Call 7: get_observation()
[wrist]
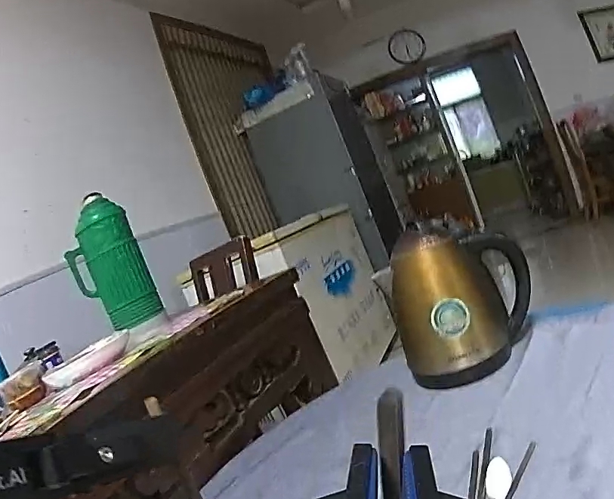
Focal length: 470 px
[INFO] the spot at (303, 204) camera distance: 3.1 m
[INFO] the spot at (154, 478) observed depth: 0.6 m
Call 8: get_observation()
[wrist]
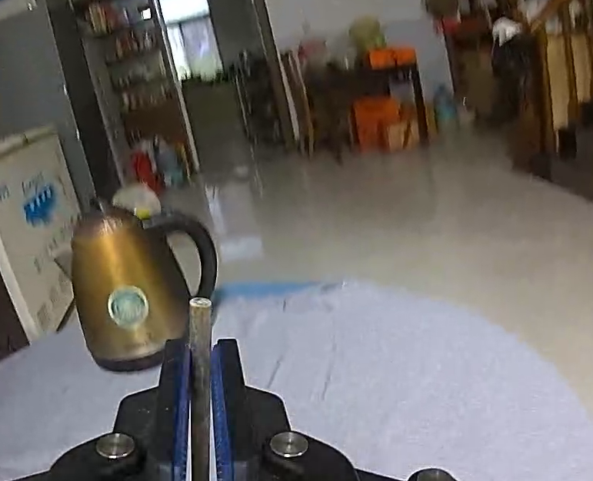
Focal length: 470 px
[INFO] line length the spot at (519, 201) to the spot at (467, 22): 2.8 m
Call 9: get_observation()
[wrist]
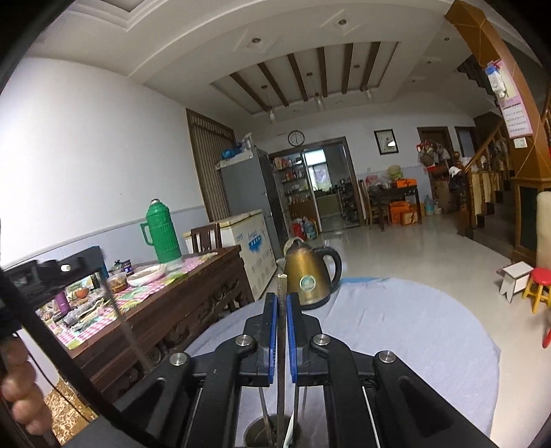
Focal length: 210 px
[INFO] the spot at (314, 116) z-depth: 4.1 m
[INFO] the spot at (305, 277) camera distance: 0.7 m
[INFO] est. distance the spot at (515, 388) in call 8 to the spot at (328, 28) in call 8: 4.4 m
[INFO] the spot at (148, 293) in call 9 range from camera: 0.6 m
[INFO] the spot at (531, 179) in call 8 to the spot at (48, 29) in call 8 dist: 3.2 m
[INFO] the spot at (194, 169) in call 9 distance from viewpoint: 2.4 m
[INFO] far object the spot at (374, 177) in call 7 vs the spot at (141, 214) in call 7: the spot at (374, 177) in call 7
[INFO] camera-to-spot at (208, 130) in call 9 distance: 2.9 m
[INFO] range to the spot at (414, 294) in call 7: 0.6 m
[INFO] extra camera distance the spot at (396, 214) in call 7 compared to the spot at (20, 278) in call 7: 2.1 m
